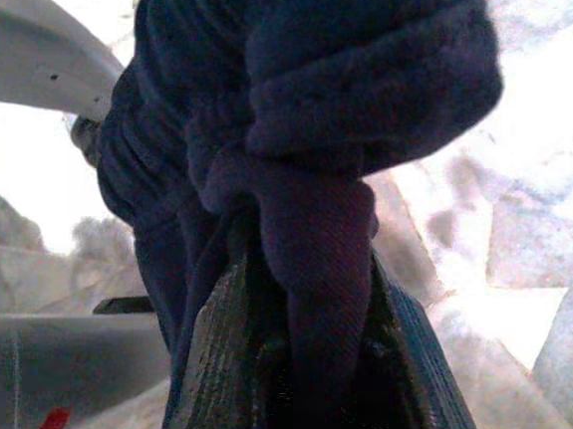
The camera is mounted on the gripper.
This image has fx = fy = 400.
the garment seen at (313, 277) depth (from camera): 61 mm
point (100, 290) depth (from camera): 773 mm
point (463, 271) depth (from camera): 704 mm
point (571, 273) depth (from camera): 689 mm
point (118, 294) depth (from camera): 764 mm
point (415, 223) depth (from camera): 732 mm
